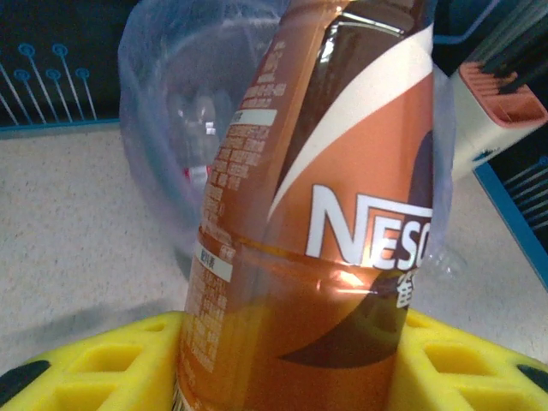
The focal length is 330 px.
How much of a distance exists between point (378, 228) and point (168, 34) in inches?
9.82

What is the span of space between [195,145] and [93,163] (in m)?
0.300

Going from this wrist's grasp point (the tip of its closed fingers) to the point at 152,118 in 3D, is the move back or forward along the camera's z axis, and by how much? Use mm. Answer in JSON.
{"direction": "forward", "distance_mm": 117}

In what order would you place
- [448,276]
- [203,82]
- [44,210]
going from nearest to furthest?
1. [203,82]
2. [44,210]
3. [448,276]

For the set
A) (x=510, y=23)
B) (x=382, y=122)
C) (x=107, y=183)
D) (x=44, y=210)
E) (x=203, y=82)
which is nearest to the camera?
(x=382, y=122)

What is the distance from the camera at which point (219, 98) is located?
32.6cm

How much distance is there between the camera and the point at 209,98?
31.8 centimetres

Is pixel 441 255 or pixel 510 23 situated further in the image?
pixel 510 23

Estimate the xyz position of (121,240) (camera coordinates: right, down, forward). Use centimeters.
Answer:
(-21.5, 4.9, 46.7)

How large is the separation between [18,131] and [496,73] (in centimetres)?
75.9

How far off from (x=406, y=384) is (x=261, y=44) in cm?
34.4

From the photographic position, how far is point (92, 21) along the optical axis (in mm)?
417

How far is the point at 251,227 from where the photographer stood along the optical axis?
61 millimetres

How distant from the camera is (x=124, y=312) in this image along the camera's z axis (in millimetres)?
427

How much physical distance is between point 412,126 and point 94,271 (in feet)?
1.548

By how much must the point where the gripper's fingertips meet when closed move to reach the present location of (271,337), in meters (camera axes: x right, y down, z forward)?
(-0.002, -0.011, -0.035)

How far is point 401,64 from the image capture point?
0.205 ft

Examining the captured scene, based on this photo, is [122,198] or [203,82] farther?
[122,198]

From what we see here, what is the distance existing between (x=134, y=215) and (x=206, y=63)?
0.881 feet

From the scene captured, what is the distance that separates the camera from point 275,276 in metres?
0.058

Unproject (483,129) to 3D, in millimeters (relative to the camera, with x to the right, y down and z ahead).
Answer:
(319, -115, 503)

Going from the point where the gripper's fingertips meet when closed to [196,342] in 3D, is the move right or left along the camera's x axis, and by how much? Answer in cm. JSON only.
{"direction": "left", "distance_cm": 1.7}

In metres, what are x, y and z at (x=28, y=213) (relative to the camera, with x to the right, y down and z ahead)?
(-0.335, 0.012, 0.451)

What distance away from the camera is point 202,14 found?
0.272 m

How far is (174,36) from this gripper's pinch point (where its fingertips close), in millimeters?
245

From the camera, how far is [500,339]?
1.817 feet
